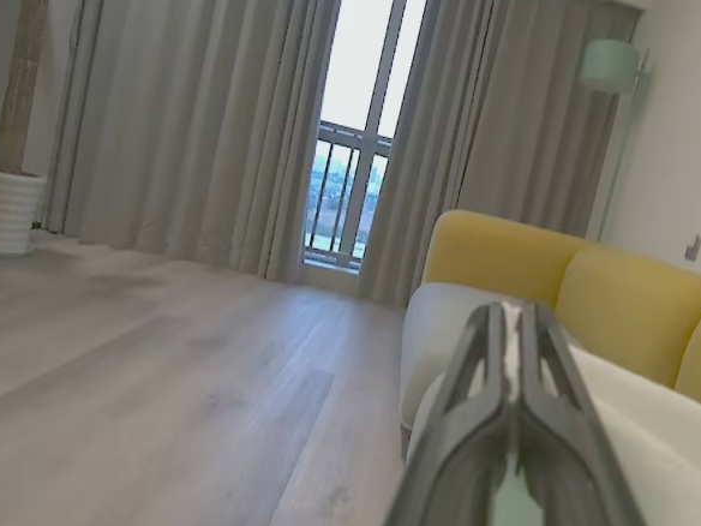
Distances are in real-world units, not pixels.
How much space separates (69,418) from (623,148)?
2.737m

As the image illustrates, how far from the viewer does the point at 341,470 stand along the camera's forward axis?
1512 millimetres

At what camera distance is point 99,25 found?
3479 millimetres

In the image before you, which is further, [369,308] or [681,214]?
[369,308]

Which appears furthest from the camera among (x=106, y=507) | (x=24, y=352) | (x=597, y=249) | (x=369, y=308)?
(x=369, y=308)

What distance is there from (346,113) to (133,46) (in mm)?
1123

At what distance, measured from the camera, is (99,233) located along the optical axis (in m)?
3.562

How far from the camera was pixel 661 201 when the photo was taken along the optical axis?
7.682 ft

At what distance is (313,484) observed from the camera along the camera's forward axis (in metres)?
1.427

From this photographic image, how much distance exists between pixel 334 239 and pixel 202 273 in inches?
29.78

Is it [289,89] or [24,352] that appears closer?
[24,352]

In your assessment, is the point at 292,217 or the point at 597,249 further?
the point at 292,217

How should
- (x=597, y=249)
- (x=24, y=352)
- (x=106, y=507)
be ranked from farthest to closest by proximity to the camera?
(x=597, y=249), (x=24, y=352), (x=106, y=507)

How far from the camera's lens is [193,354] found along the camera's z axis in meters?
2.146

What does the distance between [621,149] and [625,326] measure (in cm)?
171.8

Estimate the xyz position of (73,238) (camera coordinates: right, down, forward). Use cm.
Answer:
(-143.0, -12.8, 357.8)

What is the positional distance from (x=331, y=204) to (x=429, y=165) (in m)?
0.641

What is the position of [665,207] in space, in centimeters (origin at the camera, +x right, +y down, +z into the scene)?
(133.3, -24.7, 229.8)

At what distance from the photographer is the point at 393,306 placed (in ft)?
11.187

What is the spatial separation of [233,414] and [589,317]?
1.216 m

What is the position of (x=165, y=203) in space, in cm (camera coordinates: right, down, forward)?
(-97.8, -32.3, 357.6)

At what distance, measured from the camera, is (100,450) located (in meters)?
1.446

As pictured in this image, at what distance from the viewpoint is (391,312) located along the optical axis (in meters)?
3.268
